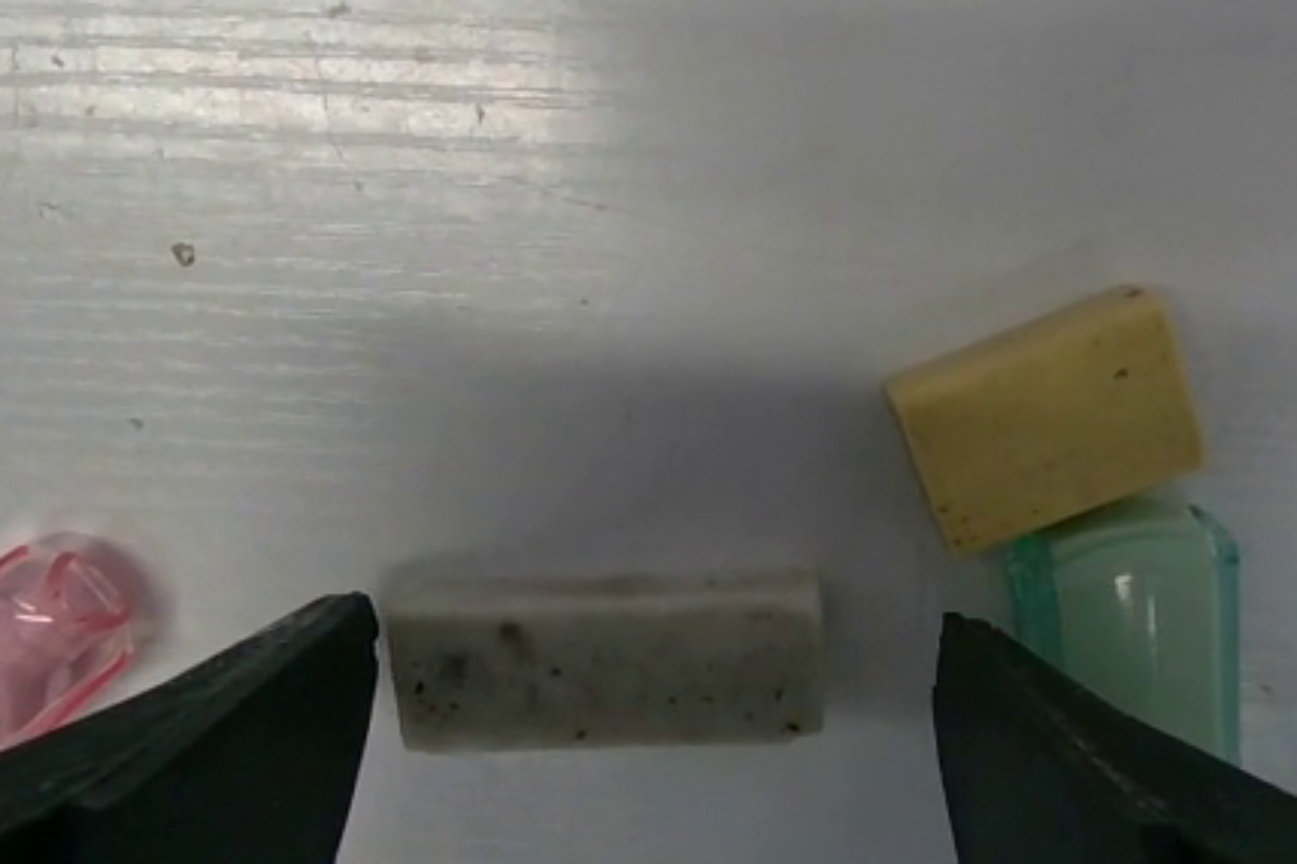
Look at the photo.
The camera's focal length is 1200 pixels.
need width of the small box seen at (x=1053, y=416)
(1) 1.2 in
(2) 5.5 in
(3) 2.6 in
(1) 1.2 in
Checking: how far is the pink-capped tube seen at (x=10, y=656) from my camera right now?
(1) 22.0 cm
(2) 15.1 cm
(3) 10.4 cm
(2) 15.1 cm
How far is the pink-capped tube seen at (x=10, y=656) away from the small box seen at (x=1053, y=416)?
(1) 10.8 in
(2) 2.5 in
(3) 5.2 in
(3) 5.2 in
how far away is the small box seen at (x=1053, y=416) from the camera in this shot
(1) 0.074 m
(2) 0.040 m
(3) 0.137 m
(3) 0.137 m
